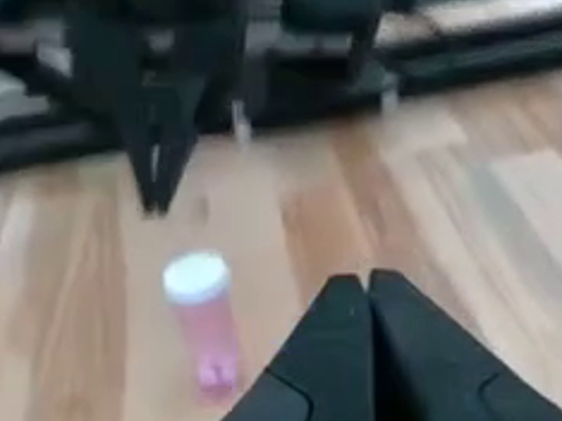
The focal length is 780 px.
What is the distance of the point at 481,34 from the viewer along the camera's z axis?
60.6 centimetres

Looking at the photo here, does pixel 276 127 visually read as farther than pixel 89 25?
Yes

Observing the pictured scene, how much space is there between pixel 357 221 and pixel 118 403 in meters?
0.170

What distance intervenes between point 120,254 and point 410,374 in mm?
393

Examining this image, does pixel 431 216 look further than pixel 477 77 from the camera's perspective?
No

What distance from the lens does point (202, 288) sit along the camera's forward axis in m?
0.317

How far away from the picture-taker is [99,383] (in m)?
0.366

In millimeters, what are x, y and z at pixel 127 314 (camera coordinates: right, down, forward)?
(-80, 54, 408)

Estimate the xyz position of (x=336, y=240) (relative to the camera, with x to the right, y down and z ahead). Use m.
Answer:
(0.031, 0.016, 0.433)

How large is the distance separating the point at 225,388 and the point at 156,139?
120 millimetres

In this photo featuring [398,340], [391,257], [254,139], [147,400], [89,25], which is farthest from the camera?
[254,139]

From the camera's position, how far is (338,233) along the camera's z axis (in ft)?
1.444

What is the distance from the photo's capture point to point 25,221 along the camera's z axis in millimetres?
502

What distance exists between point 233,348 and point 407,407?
0.905 ft

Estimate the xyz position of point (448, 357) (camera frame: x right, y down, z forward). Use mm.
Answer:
(17, 15, 79)

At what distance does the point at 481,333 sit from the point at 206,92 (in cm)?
16.6

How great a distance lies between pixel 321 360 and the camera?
0.078 metres

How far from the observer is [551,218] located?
421mm

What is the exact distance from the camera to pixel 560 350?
34.1 cm

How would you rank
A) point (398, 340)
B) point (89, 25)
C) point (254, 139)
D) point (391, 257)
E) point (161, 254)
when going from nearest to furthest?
1. point (398, 340)
2. point (89, 25)
3. point (391, 257)
4. point (161, 254)
5. point (254, 139)

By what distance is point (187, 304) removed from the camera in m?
0.321

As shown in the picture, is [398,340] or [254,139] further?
[254,139]
